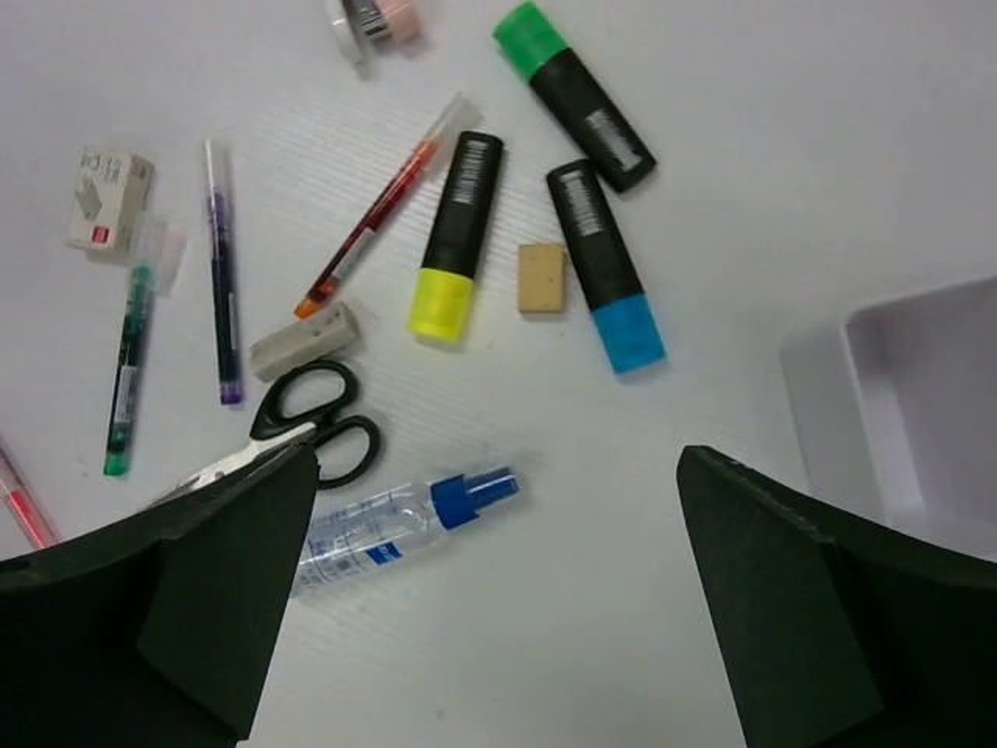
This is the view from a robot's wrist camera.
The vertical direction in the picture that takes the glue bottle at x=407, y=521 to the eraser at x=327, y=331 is up.
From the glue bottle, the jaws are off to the right as seen in the photo.
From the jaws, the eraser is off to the left as seen in the photo.
